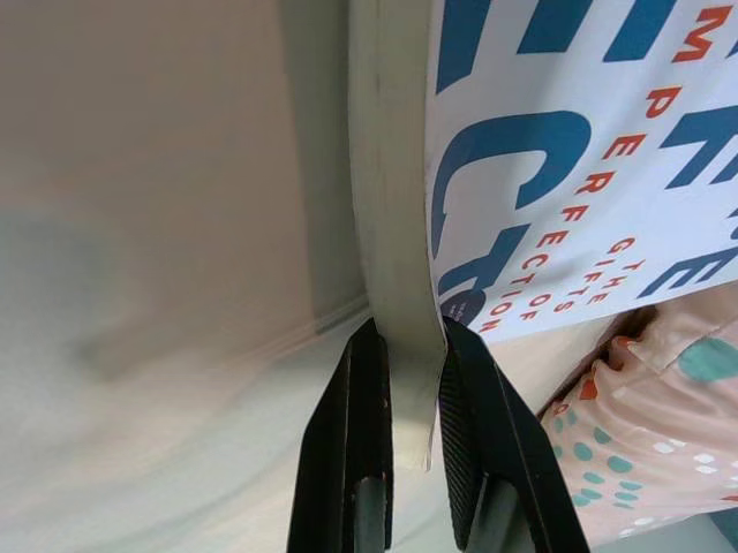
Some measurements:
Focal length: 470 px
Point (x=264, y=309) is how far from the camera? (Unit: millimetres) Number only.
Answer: 96
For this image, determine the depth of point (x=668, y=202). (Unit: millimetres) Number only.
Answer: 120
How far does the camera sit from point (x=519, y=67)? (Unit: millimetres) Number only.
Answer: 74
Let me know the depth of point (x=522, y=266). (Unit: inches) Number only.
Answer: 4.9
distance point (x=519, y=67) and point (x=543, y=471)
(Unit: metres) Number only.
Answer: 0.061
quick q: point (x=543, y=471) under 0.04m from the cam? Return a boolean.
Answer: False
